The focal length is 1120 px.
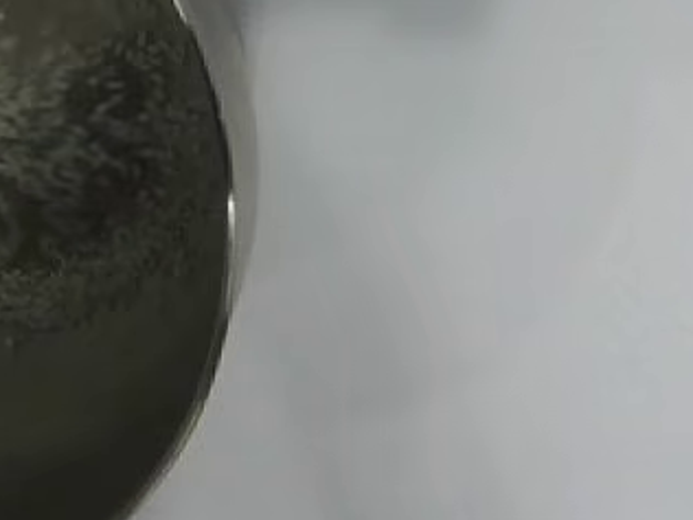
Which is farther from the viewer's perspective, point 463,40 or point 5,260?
point 5,260

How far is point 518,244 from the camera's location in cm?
28.9

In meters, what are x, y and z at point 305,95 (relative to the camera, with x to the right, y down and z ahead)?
(-0.011, -0.044, 0.295)

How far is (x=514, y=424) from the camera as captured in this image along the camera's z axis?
299 mm

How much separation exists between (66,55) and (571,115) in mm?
136

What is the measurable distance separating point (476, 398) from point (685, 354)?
0.053 meters

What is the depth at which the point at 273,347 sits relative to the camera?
311mm

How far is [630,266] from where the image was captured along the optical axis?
28.3cm

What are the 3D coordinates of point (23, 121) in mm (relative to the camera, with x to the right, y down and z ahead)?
(-91, -39, 311)

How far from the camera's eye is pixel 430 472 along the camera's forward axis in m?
0.307

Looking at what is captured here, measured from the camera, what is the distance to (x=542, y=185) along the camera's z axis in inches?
11.18

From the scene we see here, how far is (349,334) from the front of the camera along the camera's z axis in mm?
305

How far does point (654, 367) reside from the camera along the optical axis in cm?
28.7

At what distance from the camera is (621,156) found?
0.912 ft

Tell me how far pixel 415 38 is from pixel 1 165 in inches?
4.85

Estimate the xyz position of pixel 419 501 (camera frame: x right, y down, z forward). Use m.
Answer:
(0.019, 0.064, 0.310)

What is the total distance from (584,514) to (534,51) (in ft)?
0.391

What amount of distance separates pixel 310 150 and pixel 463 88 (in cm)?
4.4

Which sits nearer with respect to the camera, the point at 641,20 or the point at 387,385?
the point at 641,20

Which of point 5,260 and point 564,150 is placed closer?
point 564,150

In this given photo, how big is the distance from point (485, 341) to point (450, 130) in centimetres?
5.5
